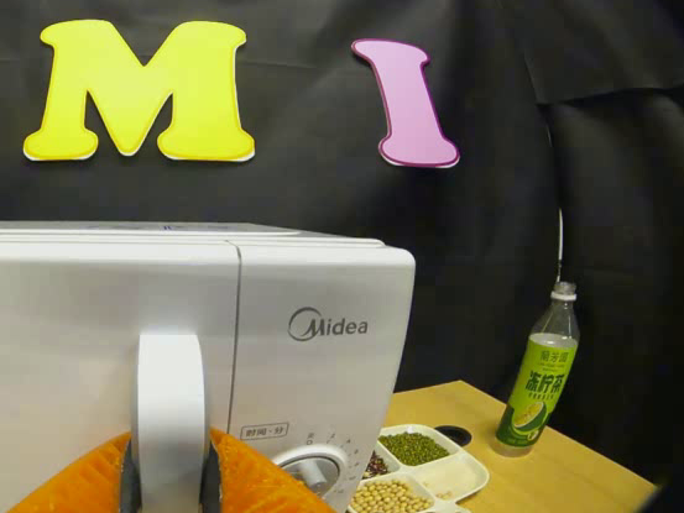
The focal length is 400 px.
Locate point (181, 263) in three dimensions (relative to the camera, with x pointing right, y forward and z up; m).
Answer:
(-0.047, 0.110, -0.003)

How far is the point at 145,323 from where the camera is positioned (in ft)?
0.35

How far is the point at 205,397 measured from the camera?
0.10 m

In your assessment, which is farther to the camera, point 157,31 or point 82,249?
point 157,31

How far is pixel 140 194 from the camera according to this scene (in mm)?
483

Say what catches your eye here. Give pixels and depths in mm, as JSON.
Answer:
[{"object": "microwave door handle", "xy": [170, 417], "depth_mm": 92}]

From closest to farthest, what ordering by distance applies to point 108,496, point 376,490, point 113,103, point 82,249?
point 108,496, point 82,249, point 376,490, point 113,103

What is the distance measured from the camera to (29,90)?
0.39 meters

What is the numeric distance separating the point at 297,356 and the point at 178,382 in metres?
0.04

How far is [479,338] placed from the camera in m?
0.74

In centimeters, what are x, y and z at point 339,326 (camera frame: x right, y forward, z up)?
(0.0, 13.7, -2.7)

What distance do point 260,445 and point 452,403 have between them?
1.445 ft

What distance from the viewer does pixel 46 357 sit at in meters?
0.09

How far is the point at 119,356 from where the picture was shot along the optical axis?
103 mm

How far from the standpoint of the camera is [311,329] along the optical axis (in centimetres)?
13.2

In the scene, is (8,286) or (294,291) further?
(294,291)

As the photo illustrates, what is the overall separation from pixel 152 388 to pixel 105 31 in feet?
2.09

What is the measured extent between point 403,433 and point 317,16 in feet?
2.39
